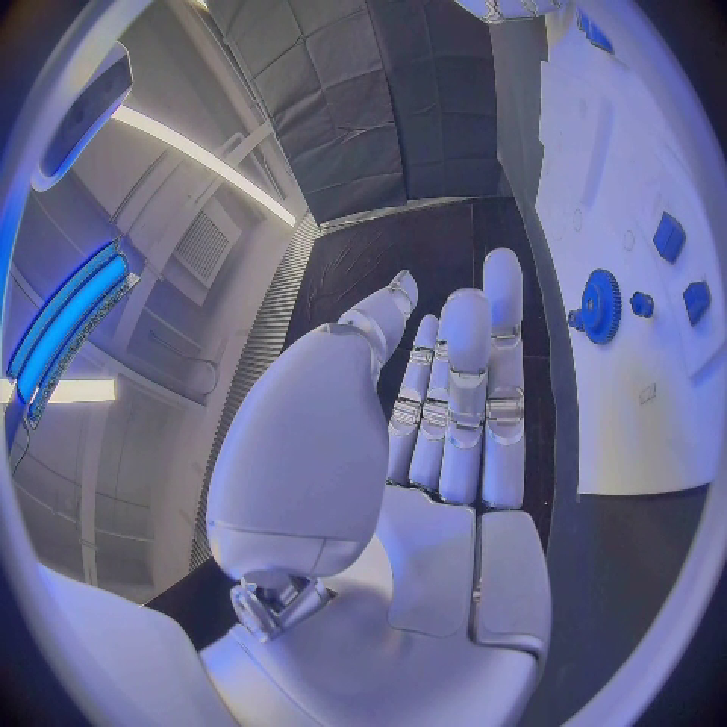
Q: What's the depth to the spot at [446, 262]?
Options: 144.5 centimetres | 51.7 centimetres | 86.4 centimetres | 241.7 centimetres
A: 86.4 centimetres
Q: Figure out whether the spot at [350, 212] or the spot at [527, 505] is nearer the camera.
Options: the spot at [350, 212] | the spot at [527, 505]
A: the spot at [527, 505]
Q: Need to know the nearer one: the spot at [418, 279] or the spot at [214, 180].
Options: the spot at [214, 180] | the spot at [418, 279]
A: the spot at [418, 279]
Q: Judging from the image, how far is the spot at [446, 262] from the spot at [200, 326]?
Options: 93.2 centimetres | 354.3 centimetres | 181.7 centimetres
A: 181.7 centimetres
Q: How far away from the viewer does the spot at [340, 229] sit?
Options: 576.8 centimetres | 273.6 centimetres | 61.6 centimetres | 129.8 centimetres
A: 129.8 centimetres
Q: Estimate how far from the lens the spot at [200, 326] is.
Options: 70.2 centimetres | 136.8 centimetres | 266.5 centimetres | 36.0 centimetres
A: 136.8 centimetres
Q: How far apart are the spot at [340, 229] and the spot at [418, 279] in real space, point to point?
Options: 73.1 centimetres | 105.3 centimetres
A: 73.1 centimetres
